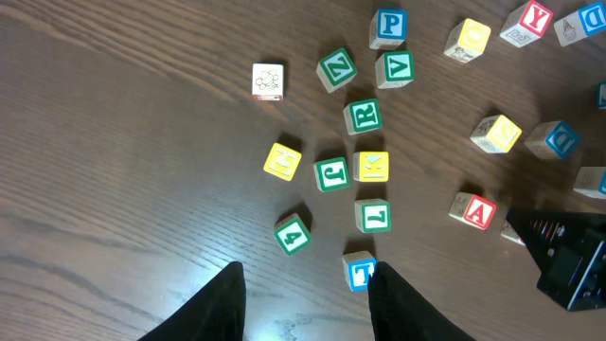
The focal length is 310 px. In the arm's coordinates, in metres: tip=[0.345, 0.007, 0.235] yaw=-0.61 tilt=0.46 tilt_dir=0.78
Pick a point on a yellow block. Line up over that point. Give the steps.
Yellow block: pixel (280, 164)
Spot straight below the gripper: (283, 200)
Offset right in the picture ≈ -0.004 m
Offset up in the picture ≈ 0.040 m
Picture right, in the arm's axes = (cos(yaw), sin(yaw)) = (cos(-0.61), sin(-0.61)) = (0.820, -0.573)
Picture up, in the arm's axes = (-sin(yaw), cos(yaw)) = (0.573, 0.820)
Move = offset right · picture right + offset up · picture up = -0.004 · (0.820, -0.573) + 0.040 · (0.573, 0.820) = (0.020, 0.035) m
Target = tip + move = (0.345, 0.007) + (0.020, 0.035) = (0.365, 0.042) m
Distance to move = √(0.020² + 0.035²) = 0.040 m
Lined up before the move (within 0.02 m)? 0.040 ≥ 0.02, so no
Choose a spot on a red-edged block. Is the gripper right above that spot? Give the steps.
Red-edged block: pixel (472, 208)
Spot straight below the gripper: (283, 200)
Offset right in the picture ≈ 0.195 m
Offset up in the picture ≈ -0.004 m
Picture right, in the arm's axes = (cos(yaw), sin(yaw)) = (cos(-0.61), sin(-0.61)) = (0.820, -0.573)
Picture up, in the arm's axes = (-sin(yaw), cos(yaw)) = (0.573, 0.820)
Move = offset right · picture right + offset up · picture up = 0.195 · (0.820, -0.573) + (-0.004) · (0.573, 0.820) = (0.158, -0.115) m
Target = tip + move = (0.345, 0.007) + (0.158, -0.115) = (0.503, -0.108) m
Distance to move = √(0.158² + (-0.115)²) = 0.195 m
Lined up (within 0.02 m)? 0.195 ≥ 0.02, so no
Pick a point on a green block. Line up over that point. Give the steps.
Green block: pixel (331, 171)
Spot straight below the gripper: (283, 200)
Offset right in the picture ≈ 0.047 m
Offset up in the picture ≈ 0.033 m
Picture right, in the arm's axes = (cos(yaw), sin(yaw)) = (cos(-0.61), sin(-0.61)) = (0.820, -0.573)
Picture up, in the arm's axes = (-sin(yaw), cos(yaw)) = (0.573, 0.820)
Move = offset right · picture right + offset up · picture up = 0.047 · (0.820, -0.573) + 0.033 · (0.573, 0.820) = (0.057, 0.000) m
Target = tip + move = (0.345, 0.007) + (0.057, 0.000) = (0.402, 0.007) m
Distance to move = √(0.057² + 0.000²) = 0.057 m
Lined up before the move (within 0.02 m)? 0.057 ≥ 0.02, so no
